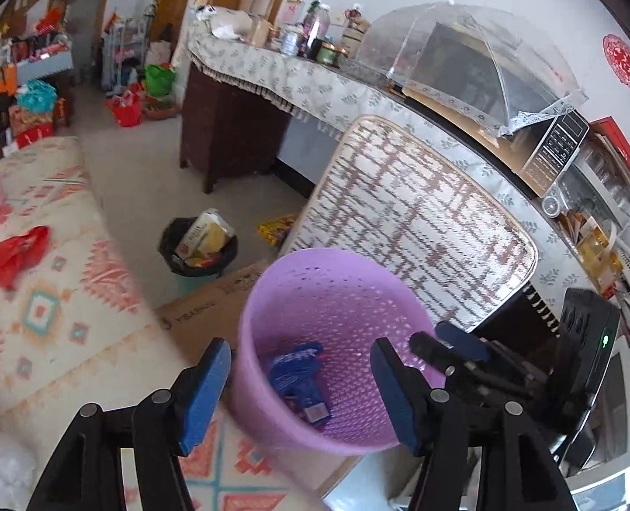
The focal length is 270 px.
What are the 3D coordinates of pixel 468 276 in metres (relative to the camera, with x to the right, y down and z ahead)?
(0.262, 0.032, 0.405)

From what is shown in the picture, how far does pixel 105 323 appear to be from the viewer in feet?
0.567

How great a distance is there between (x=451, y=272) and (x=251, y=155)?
1435 millimetres

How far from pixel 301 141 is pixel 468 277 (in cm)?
142.0

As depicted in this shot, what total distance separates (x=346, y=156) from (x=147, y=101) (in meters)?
2.567

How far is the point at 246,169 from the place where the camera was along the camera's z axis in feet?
5.269

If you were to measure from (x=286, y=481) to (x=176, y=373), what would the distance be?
0.398 feet

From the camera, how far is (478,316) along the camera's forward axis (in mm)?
414

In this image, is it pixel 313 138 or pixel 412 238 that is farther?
pixel 313 138

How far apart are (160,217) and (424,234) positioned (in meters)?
1.298

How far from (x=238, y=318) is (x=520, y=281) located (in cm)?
51.7

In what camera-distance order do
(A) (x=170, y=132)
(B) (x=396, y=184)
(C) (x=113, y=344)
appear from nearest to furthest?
(C) (x=113, y=344), (B) (x=396, y=184), (A) (x=170, y=132)

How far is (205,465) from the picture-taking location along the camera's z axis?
0.440ft

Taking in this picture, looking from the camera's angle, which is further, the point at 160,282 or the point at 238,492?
the point at 160,282

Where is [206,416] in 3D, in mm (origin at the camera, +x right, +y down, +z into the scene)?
(-37, 55, 75)

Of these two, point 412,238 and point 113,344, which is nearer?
point 113,344

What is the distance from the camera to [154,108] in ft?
6.441

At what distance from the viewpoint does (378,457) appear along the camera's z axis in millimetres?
716

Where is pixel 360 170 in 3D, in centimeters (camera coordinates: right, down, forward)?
(8.2, -15.3, 46.4)

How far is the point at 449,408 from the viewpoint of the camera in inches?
2.53

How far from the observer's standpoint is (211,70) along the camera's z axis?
98.2 cm

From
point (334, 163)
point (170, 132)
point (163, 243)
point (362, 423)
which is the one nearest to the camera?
point (362, 423)

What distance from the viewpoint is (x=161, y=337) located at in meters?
0.190
